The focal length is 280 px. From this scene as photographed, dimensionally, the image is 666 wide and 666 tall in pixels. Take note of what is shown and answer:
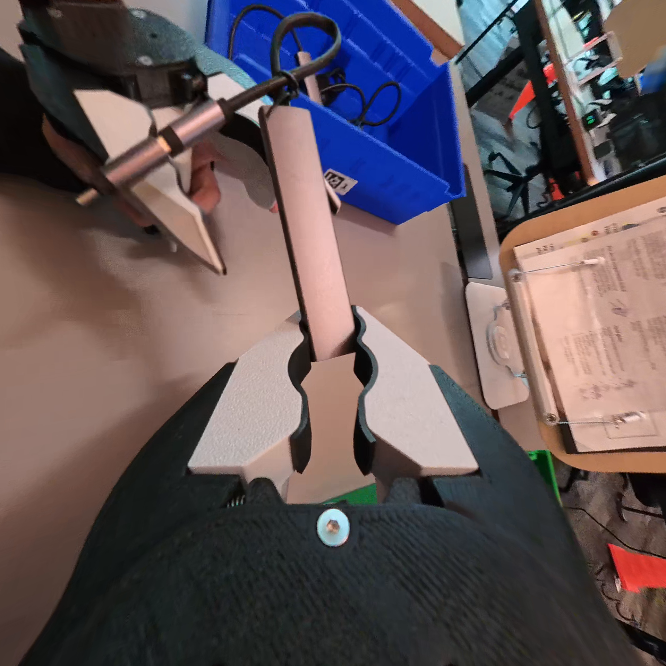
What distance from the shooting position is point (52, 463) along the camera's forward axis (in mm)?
183

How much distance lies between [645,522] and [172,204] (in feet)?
15.582

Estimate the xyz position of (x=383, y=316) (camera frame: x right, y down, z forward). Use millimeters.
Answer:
(68, -22, 377)

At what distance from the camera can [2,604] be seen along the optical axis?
0.161 metres

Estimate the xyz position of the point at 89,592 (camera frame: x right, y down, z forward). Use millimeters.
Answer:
(-39, 42, 45)

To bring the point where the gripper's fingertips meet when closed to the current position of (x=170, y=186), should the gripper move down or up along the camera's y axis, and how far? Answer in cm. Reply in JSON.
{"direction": "up", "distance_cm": 5.0}

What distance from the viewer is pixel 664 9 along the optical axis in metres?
1.121

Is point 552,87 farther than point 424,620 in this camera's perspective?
Yes

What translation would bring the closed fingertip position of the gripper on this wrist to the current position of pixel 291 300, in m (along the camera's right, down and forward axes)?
(-0.045, -0.021, 0.151)

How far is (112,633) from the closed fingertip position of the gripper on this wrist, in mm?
131

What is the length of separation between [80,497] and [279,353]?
0.203 metres

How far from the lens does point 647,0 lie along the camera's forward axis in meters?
1.158

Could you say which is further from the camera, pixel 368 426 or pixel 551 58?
pixel 551 58

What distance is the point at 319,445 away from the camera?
0.951 ft

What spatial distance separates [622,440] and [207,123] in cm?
51.4

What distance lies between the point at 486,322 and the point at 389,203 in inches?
11.76

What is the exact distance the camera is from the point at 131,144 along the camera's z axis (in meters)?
0.125

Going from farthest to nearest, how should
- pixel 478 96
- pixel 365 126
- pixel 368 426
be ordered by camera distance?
pixel 478 96
pixel 365 126
pixel 368 426

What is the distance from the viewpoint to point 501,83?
2078 mm

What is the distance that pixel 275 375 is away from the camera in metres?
0.089

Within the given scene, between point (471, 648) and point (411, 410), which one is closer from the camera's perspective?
point (471, 648)

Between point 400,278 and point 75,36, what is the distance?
0.361m

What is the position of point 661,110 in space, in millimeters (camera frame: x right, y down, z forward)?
(2160, -1465, 1837)

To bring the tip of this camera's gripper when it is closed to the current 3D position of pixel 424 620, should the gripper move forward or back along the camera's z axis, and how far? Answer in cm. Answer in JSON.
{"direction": "back", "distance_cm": 11.3}

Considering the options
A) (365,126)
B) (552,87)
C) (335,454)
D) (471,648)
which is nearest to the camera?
(471,648)

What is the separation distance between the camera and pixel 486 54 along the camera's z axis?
9.610ft

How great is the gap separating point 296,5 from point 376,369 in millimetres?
448
